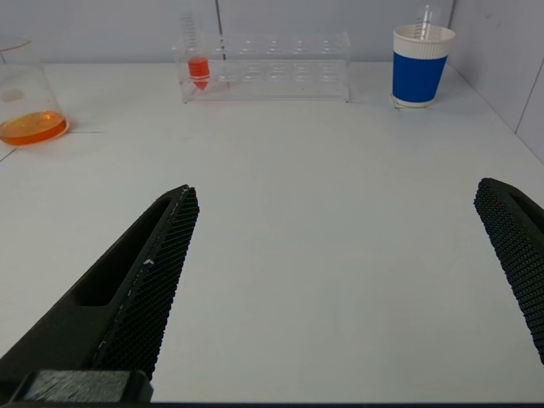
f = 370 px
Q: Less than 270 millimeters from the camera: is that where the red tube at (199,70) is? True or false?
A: false
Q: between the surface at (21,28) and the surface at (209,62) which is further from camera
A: surface at (21,28)
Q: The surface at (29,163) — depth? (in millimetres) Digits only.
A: 430
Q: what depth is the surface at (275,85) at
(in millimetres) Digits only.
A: 536
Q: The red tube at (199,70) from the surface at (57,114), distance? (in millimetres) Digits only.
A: 184
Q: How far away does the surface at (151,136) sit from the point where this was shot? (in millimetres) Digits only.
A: 465
